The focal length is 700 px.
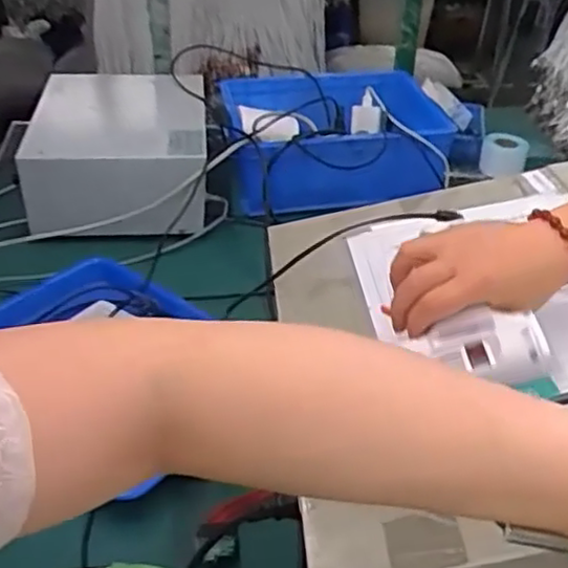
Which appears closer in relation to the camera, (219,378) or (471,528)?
(219,378)

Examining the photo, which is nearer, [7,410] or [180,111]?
[7,410]

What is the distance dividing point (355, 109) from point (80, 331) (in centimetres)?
94.3

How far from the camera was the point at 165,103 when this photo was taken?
1.11 meters

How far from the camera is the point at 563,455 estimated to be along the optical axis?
28.4 centimetres

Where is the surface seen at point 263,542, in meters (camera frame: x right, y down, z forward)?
(-0.018, 0.228, 0.621)

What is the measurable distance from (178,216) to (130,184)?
3.22 inches

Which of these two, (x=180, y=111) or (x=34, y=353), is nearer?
(x=34, y=353)

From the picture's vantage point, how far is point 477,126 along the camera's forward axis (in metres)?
1.27

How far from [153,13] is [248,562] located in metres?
0.91

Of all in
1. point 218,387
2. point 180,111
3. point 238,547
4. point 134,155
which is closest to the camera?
point 218,387

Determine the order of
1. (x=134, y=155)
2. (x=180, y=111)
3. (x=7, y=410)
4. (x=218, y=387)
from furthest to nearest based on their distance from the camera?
(x=180, y=111)
(x=134, y=155)
(x=218, y=387)
(x=7, y=410)

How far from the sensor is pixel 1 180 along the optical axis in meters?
1.07

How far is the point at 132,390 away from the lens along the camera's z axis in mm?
278

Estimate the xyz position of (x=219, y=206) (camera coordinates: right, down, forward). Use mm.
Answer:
(-98, -117, 1061)

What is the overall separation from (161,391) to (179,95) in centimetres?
91.5

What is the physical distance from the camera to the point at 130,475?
290 mm

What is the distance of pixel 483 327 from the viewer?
18.92 inches

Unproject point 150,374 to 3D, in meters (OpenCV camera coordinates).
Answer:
(-0.053, 0.036, 0.278)

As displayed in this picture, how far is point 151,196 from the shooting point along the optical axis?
97.1 cm

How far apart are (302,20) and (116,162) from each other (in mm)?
897

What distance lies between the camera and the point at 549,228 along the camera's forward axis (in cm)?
50.8

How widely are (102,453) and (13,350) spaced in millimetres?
54
